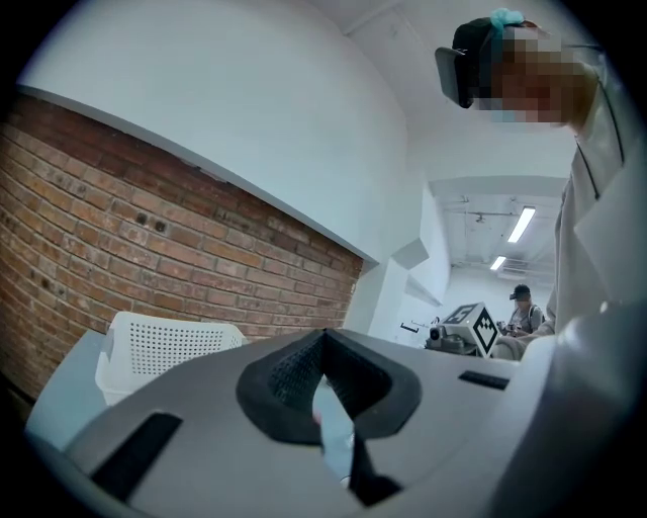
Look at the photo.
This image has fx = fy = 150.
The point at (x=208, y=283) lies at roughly 47.1 centimeters from the camera.
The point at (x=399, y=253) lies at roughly 93.1 centimeters from the camera.
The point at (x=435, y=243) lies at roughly 211.8 centimeters from the camera.
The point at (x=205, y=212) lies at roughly 44.2 centimeters from the camera.
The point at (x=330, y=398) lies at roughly 49.4 centimeters from the camera.
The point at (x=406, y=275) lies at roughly 116.6 centimeters from the camera.
